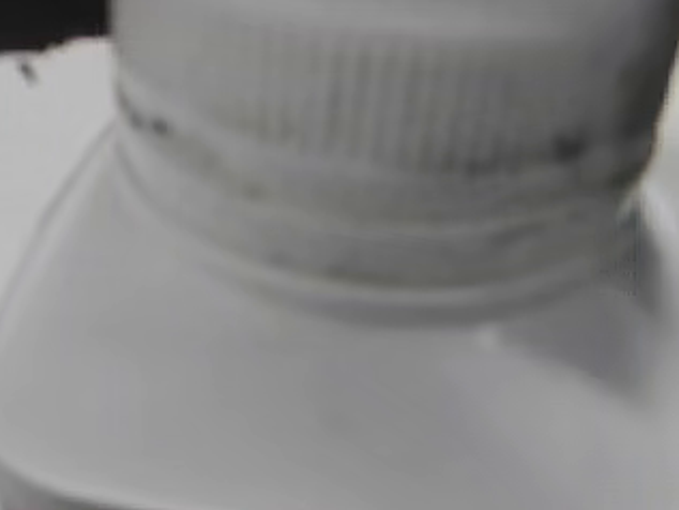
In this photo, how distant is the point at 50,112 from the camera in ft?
1.022

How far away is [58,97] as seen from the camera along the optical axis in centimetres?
32.0

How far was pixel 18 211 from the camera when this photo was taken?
26.3 cm

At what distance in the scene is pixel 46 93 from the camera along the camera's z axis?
1.056 feet
